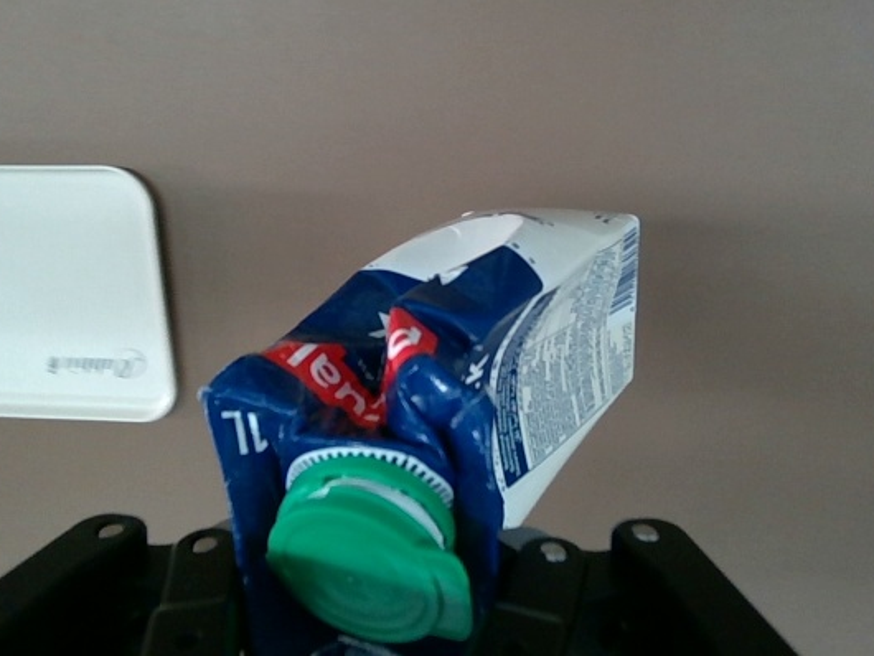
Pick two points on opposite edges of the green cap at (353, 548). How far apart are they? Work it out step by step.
Actual size ≈ 2.9 cm
Opposite edges: (269, 548), (452, 548)
Size in pixels = 452 - 269 = 183 px
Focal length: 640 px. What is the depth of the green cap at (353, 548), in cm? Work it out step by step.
Depth = focal length · actual size / size in pixels = 640 · 2.9 / 183 = 10.1 cm
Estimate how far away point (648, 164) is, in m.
0.46
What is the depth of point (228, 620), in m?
0.09
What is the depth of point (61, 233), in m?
0.51
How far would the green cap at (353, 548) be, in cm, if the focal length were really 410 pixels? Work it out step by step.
Depth = focal length · actual size / size in pixels = 410 · 2.9 / 183 = 6.5 cm
